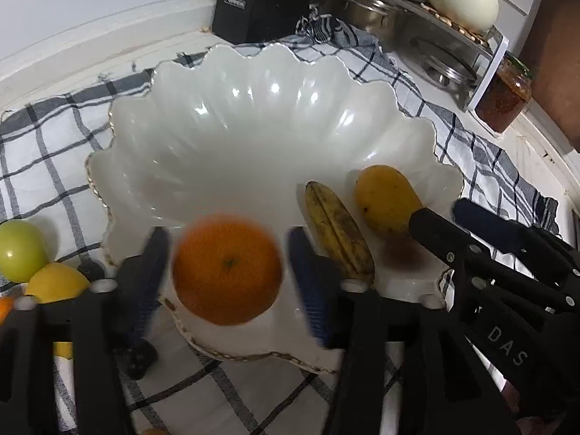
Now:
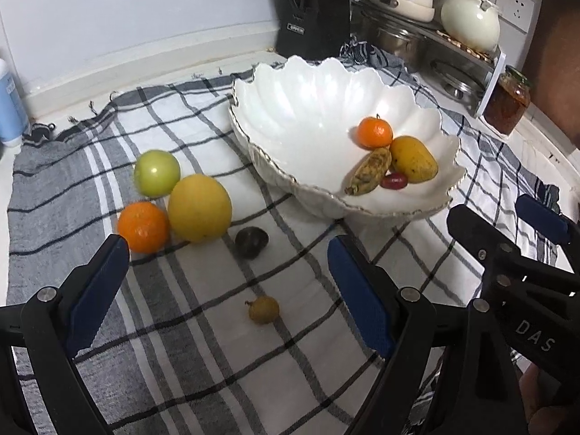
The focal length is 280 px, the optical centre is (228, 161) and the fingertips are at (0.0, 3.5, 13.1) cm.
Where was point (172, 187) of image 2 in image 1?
[31, 274]
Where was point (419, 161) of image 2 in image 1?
[401, 215]
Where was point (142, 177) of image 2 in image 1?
[1, 260]
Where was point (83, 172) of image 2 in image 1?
out of view
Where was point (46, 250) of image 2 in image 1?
out of view
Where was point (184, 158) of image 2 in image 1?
[64, 214]
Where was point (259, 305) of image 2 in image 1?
out of view
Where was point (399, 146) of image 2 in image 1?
[371, 186]
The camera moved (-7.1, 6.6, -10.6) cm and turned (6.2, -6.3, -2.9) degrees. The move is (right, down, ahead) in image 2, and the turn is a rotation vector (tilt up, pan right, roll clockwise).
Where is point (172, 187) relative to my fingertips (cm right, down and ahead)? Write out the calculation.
In image 1: (31, 274)
Lens distortion: too large to triangulate
Estimated depth ≈ 26.5 cm
Right of the camera = (x - centre x) × depth / focal length = (172 - 228) × 26.5 / 280 = -5.3 cm
Down from the camera = (y - centre y) × depth / focal length = (187 - 161) × 26.5 / 280 = 2.5 cm
From the fingertips = (right, down, depth) - fingertips = (-5.3, 2.5, 26.5) - (0.0, 3.5, 13.1) = (-5.3, -1.0, 13.4) cm
Would the fingertips close on that exact spot? no
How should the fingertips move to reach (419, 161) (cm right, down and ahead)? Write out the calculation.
In image 1: (401, 215)
Lens distortion: too large to triangulate
Estimated depth ≈ 26.2 cm
Right of the camera ≈ 21.6 cm
Down from the camera ≈ -0.1 cm
From the fingertips = (right, down, depth) - fingertips = (21.6, -0.1, 26.2) - (0.0, 3.5, 13.1) = (21.6, -3.6, 13.1) cm
Would the fingertips close on that exact spot? no
